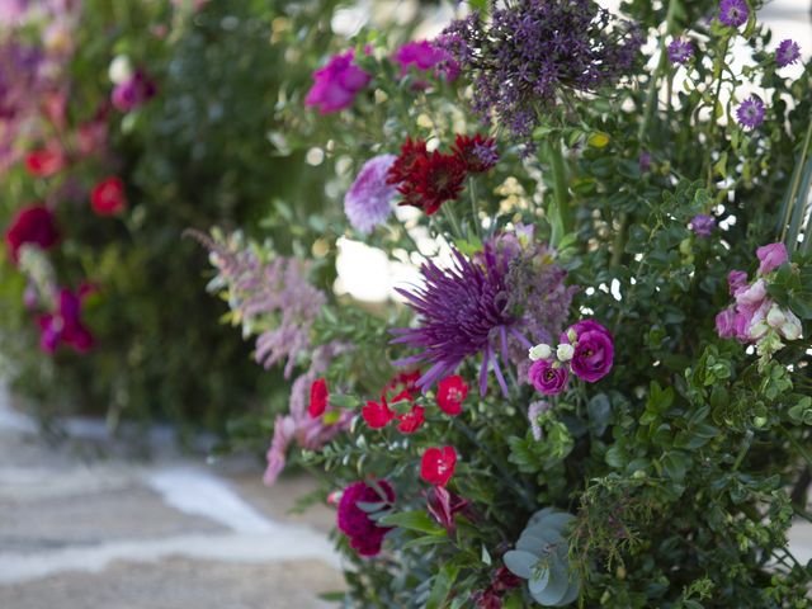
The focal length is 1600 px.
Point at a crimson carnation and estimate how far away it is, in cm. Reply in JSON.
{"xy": [362, 517], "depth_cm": 125.2}
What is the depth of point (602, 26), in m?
1.15
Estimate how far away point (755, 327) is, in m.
1.07
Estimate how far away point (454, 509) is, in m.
1.19
